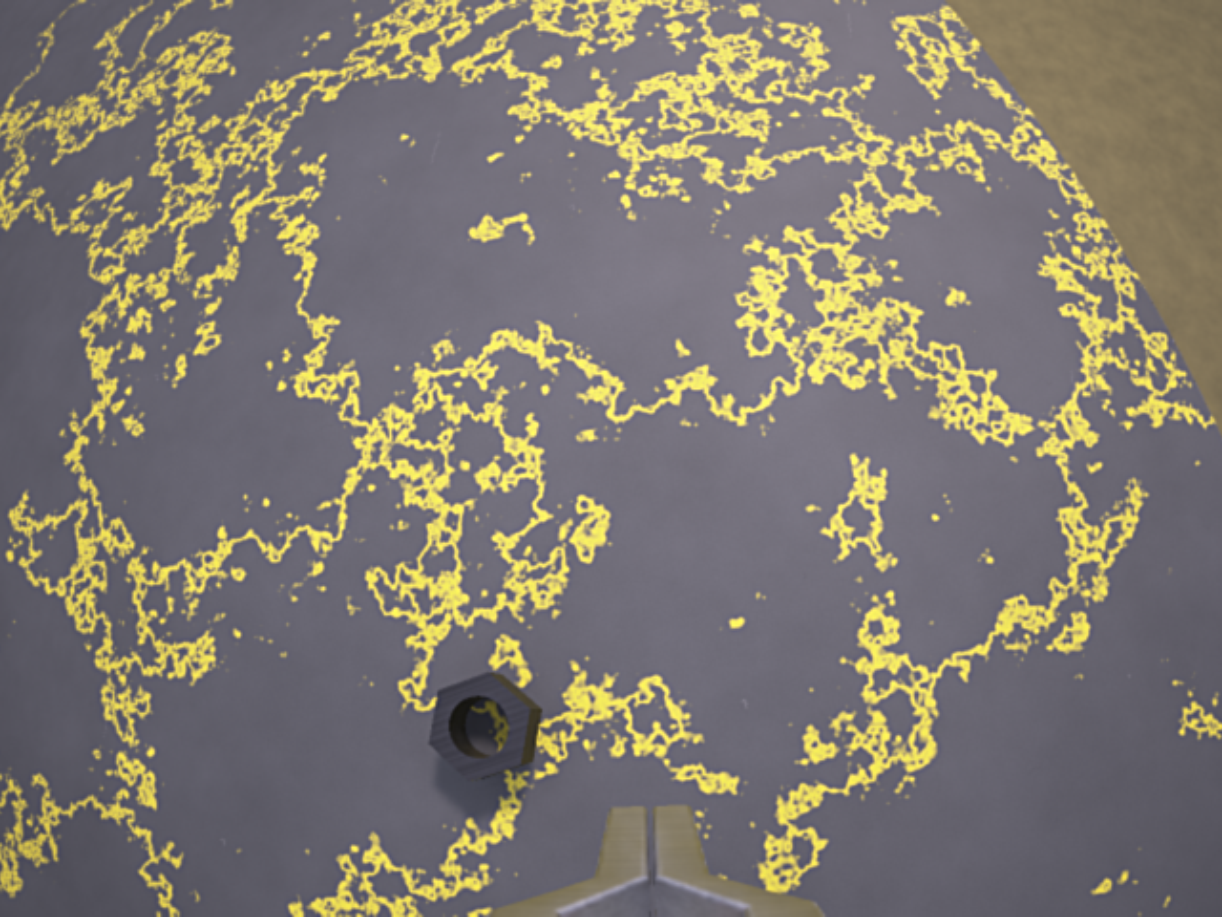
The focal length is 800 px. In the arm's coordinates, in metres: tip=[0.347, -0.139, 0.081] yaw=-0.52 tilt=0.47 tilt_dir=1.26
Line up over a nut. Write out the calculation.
Nut: pixel (455, 726)
Going straight down, the gripper lands at: (680, 795)
Error right in the picture ≈ -0.073 m
Error up in the picture ≈ 0.024 m
Picture right, in the arm's axes = (cos(yaw), sin(yaw)) = (cos(-0.52), sin(-0.52)) = (0.868, -0.497)
Picture up, in the arm's axes = (-sin(yaw), cos(yaw)) = (0.497, 0.868)
Move = error right × picture right + error up × picture up = -0.073 × (0.868, -0.497) + 0.024 × (0.497, 0.868) = (-0.051, 0.057) m
Target = tip + move = (0.347, -0.139) + (-0.051, 0.057) = (0.296, -0.082) m
Length of the move = √((-0.051)² + 0.057²) = 0.076 m
Lined up before moving (within 0.02 m)? 0.076 ≥ 0.02, so no
